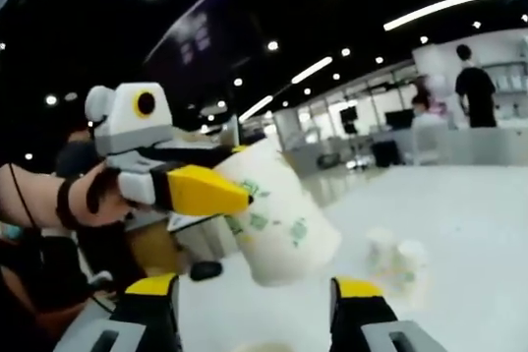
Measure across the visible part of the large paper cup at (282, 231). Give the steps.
True size ≈ 8.6 cm
Endpoints: (238, 153), (307, 275)
Apparent size = √((307 − 238)² + (275 − 153)²) = 140 px
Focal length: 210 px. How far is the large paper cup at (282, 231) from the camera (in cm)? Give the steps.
Distance = focal length × true size / apparent size = 210 × 8.6 / 140 = 12.9 cm
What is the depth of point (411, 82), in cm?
369.7
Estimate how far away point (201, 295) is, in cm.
44.8
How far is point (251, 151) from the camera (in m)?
0.13
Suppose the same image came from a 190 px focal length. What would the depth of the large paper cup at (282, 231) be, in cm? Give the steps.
Distance = focal length × true size / apparent size = 190 × 8.6 / 140 = 11.7 cm
